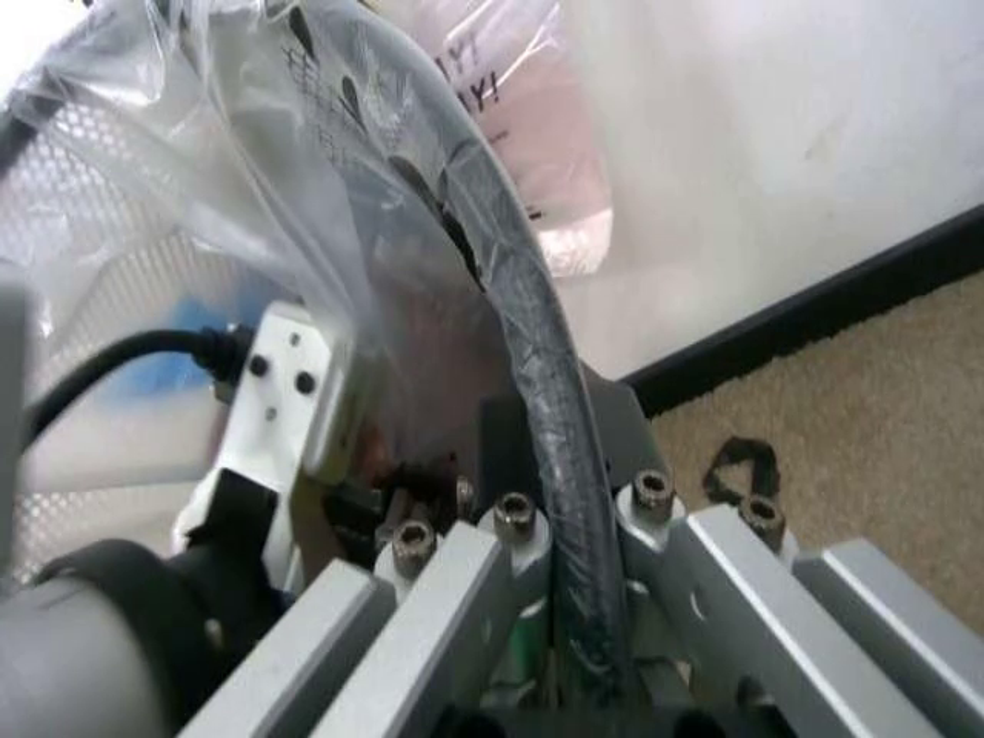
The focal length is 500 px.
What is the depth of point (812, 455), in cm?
42.9
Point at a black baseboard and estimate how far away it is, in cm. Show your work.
Position in the image: (941, 254)
Endpoints: (802, 292), (823, 337)
Apparent size = √((823 − 802)² + (337 − 292)²) = 50 px
Actual size ≈ 4.4 cm
Depth = focal length × actual size ÷ apparent size = 500 × 4.4 ÷ 50 = 44.0 cm
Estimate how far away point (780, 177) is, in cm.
41.1
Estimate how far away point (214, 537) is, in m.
0.154
